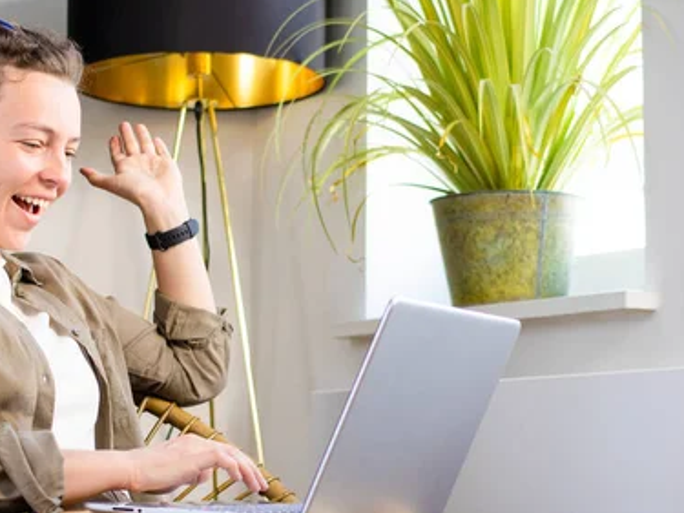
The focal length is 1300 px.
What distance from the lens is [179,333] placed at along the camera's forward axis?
1975 mm

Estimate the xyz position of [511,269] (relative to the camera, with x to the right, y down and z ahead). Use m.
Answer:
(0.32, 0.02, 2.48)

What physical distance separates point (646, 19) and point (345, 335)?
0.94m

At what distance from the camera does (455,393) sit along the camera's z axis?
1.38m

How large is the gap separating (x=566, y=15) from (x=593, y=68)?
0.80ft

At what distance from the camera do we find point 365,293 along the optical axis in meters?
2.83

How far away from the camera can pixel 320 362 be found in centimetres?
294

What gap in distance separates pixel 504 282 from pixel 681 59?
53cm

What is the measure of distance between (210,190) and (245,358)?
1.66 feet

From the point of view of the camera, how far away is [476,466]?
7.35 ft

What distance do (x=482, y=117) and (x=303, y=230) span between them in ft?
2.28

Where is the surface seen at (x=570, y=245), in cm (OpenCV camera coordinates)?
(44, -2, 252)

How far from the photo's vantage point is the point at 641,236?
2.61 meters

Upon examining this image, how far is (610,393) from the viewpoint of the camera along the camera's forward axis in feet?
6.67

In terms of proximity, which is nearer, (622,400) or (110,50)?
(622,400)

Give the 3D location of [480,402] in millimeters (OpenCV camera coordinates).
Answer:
(154, 163, 1445)

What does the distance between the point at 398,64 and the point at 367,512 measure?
165 centimetres

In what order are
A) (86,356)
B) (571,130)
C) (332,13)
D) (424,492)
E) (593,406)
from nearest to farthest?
1. (424,492)
2. (86,356)
3. (593,406)
4. (571,130)
5. (332,13)

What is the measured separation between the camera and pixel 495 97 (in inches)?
94.7

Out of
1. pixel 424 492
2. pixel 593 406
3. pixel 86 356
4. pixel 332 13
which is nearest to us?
pixel 424 492

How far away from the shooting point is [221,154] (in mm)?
3159

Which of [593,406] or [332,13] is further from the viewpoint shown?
[332,13]

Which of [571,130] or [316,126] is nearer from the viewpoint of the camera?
[571,130]
